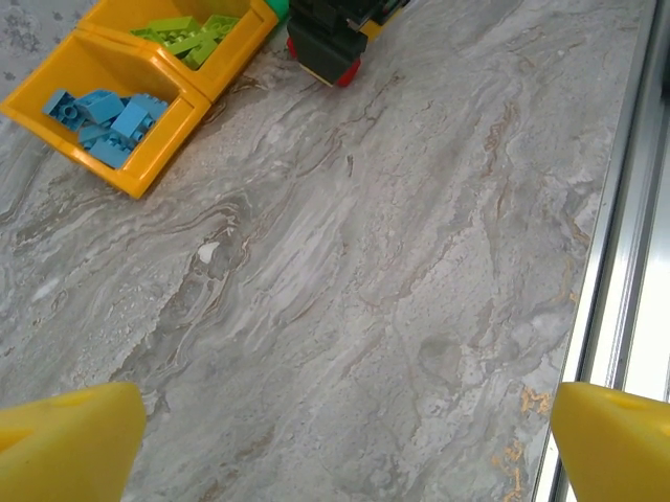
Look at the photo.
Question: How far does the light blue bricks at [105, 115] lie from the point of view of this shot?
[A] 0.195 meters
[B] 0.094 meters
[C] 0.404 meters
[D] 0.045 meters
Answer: C

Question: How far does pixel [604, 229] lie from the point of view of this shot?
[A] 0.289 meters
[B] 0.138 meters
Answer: A

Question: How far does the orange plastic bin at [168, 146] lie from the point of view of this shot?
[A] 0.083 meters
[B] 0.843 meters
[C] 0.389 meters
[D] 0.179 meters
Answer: C

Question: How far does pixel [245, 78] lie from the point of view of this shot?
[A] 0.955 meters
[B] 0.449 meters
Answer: B

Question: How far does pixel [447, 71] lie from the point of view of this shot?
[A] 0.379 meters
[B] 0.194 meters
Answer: A

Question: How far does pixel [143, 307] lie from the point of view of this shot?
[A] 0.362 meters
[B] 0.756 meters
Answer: A

